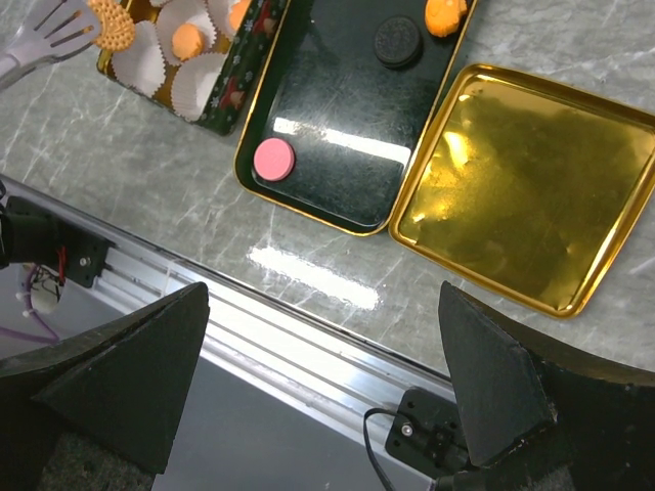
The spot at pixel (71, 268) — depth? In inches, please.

20.8

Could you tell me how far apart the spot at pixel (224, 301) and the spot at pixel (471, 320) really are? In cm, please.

38.0

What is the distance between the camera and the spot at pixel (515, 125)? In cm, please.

34.9

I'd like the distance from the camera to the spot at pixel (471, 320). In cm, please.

11.2

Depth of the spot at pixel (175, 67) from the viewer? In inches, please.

17.9

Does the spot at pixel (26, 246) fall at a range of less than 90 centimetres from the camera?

Yes

